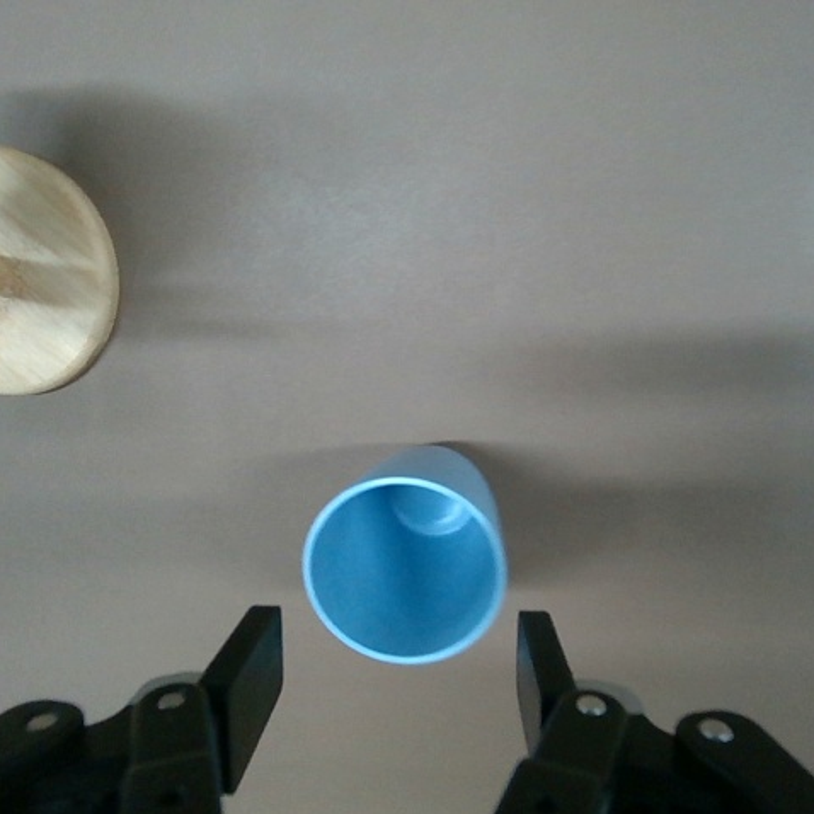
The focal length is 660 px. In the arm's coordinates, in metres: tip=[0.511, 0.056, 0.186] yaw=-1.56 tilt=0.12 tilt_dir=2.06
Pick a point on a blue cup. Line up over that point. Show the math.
Blue cup: pixel (406, 557)
Where the gripper would land: (460, 479)
Offset right in the picture ≈ -0.027 m
Offset up in the picture ≈ -0.037 m
Picture right, in the arm's axes = (cos(yaw), sin(yaw)) = (cos(-1.56), sin(-1.56)) = (0.011, -1.000)
Picture up, in the arm's axes = (-sin(yaw), cos(yaw)) = (1.000, 0.011)
Move = offset right × picture right + offset up × picture up = -0.027 × (0.011, -1.000) + (-0.037) × (1.000, 0.011) = (-0.037, 0.027) m
New position = tip + move = (0.511, 0.056) + (-0.037, 0.027) = (0.474, 0.083) m
Length of the move = √((-0.037)² + 0.027²) = 0.046 m
Lined up before moving (within 0.02 m)? 0.046 ≥ 0.02, so no
